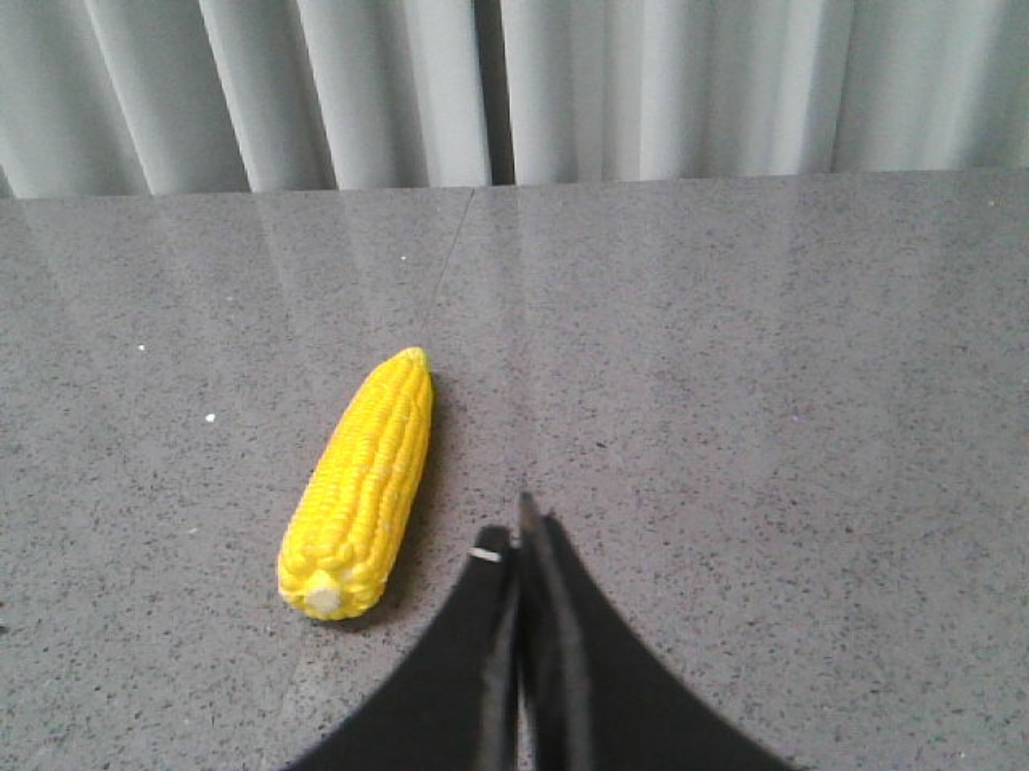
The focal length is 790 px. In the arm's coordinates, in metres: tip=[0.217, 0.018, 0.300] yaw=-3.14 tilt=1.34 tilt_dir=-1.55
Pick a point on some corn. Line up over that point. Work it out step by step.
Corn: pixel (364, 485)
Going straight down, the gripper lands: below the picture
Gap right in the picture ≈ -0.083 m
Gap up in the picture ≈ 0.179 m
Picture right, in the arm's axes = (cos(yaw), sin(yaw)) = (cos(-3.14), sin(-3.14)) = (-1.000, -0.002)
Picture up, in the arm's axes = (-sin(yaw), cos(yaw)) = (0.002, -1.000)
Move = gap right * picture right + gap up * picture up = -0.083 * (-1.000, -0.002) + 0.179 * (0.002, -1.000) = (0.083, -0.179) m
Goal = tip + move = (0.217, 0.018) + (0.083, -0.179) = (0.300, -0.161) m
Distance to move = sqrt(0.083^2 + (-0.179)^2) = 0.197 m
Lined up already (within 0.02 m)? 0.197 >= 0.02, so no
